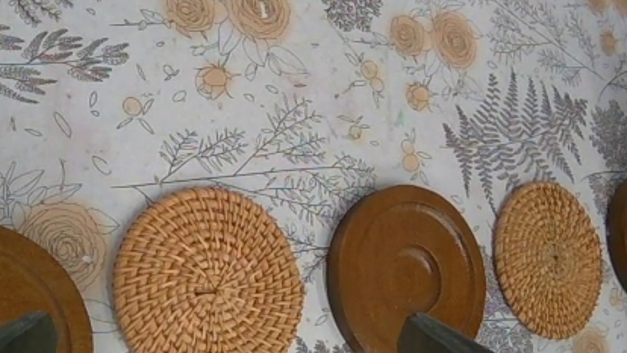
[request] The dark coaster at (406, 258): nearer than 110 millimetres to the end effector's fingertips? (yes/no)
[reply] no
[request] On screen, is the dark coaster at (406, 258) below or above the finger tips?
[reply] above
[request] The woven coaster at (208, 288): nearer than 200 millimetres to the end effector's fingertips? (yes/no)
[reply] yes
